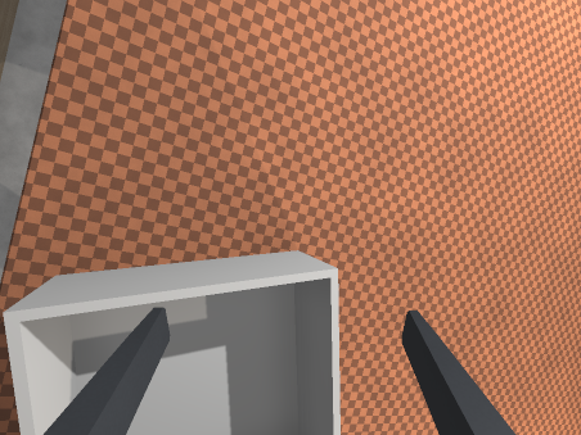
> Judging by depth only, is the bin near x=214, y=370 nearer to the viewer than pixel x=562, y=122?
yes
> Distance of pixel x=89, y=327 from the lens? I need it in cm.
26.4 cm
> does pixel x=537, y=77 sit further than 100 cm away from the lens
no
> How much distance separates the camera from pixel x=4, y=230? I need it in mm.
851 mm
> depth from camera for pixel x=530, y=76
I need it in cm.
42.8 cm
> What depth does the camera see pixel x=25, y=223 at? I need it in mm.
248 mm
